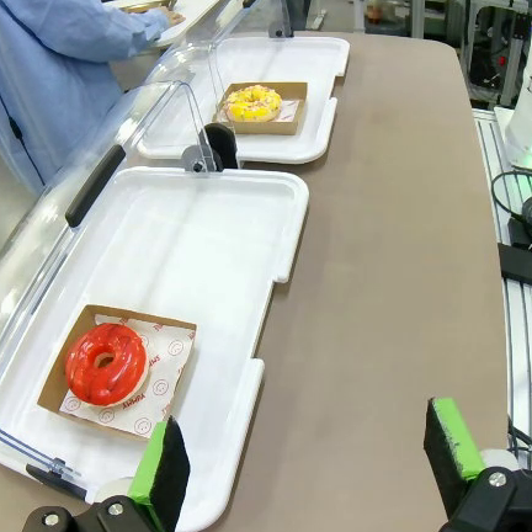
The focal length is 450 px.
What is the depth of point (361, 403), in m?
0.419
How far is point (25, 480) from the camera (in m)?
0.397
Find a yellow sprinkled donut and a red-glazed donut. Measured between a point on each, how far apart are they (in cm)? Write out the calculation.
Yellow sprinkled donut: at (255, 104), depth ≈ 69.6 cm
Red-glazed donut: at (107, 360), depth ≈ 44.4 cm
Gap across the image ≈ 40.8 cm
Depth gap = 69.6 − 44.4 = 25.2 cm
Total distance = √(gap across the image² + depth gap²) = √(40.8² + 25.2²) = 48.0 cm
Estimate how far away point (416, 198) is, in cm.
57.7
